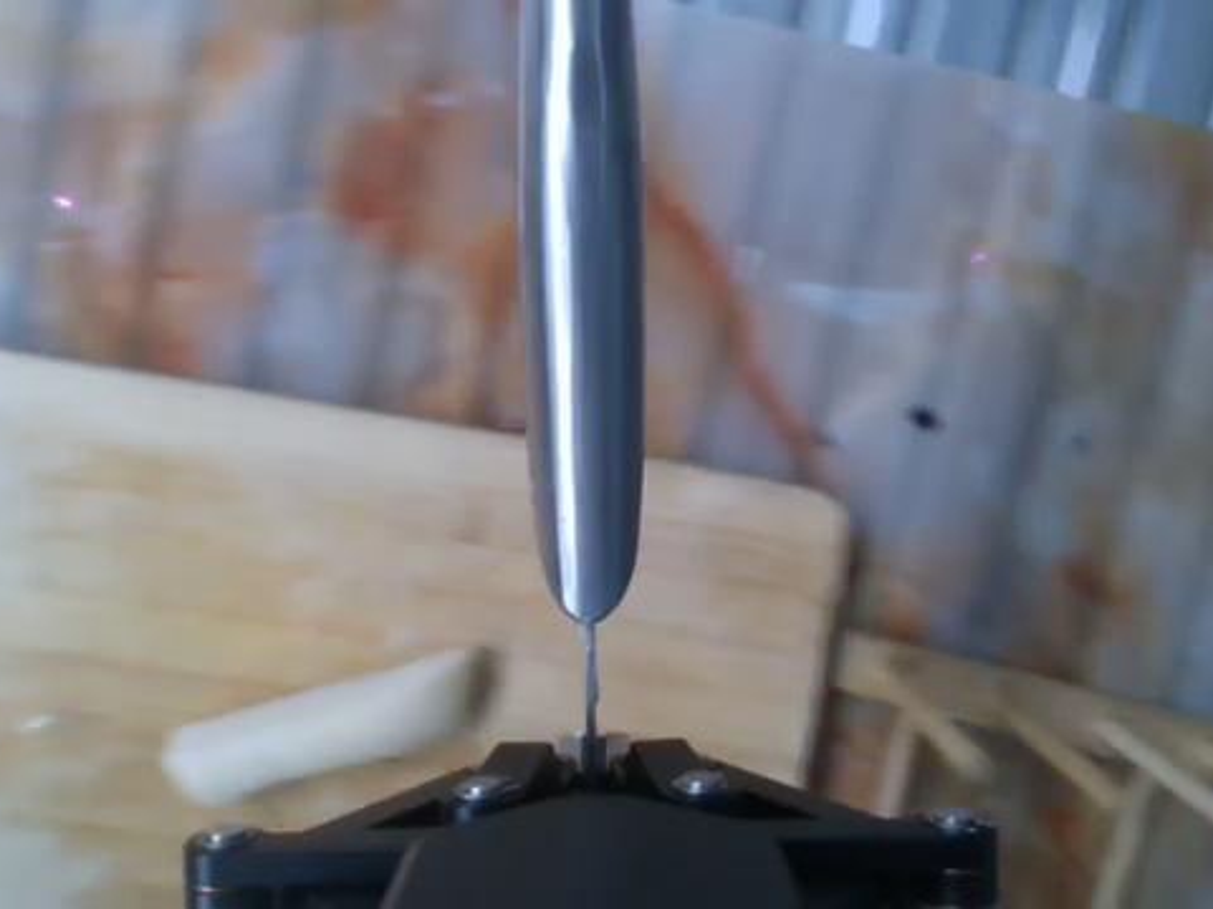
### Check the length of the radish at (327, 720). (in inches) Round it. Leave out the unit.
4

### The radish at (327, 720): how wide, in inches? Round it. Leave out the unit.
1

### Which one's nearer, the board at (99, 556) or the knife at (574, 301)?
knife

